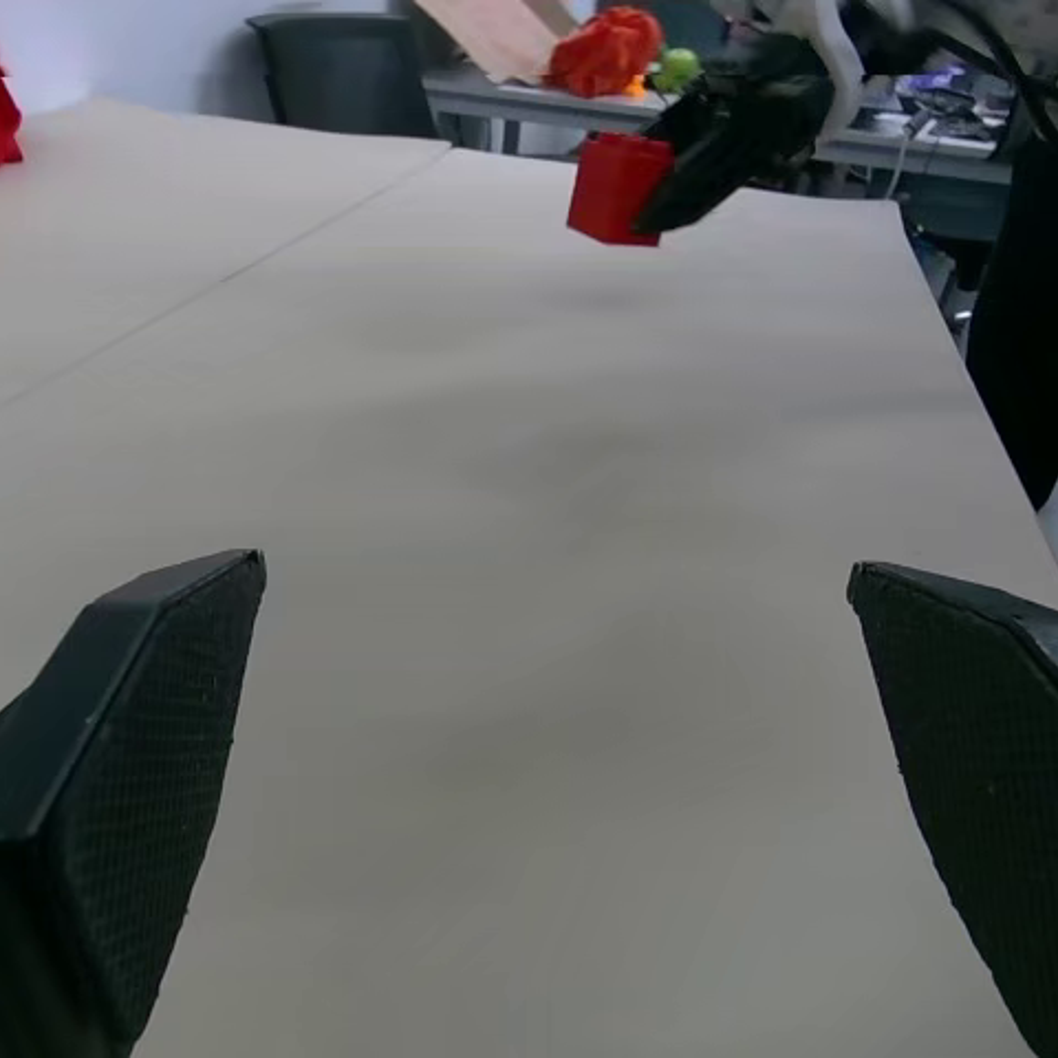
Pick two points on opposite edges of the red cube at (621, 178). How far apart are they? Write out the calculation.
True size ≈ 4.3 cm
Edge pixels: (610, 243), (630, 134)
Size in the image = √((630 − 610)² + (243 − 134)²) = 111 px
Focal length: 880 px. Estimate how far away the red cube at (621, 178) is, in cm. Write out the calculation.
Depth = focal length × true size / size in the image = 880 × 4.3 / 111 = 34.1 cm
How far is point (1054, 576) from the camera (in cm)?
31.5
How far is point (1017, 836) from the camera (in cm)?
7.1
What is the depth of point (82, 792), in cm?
6.0
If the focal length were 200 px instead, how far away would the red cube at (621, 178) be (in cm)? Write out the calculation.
Depth = focal length × true size / size in the image = 200 × 4.3 / 111 = 7.7 cm
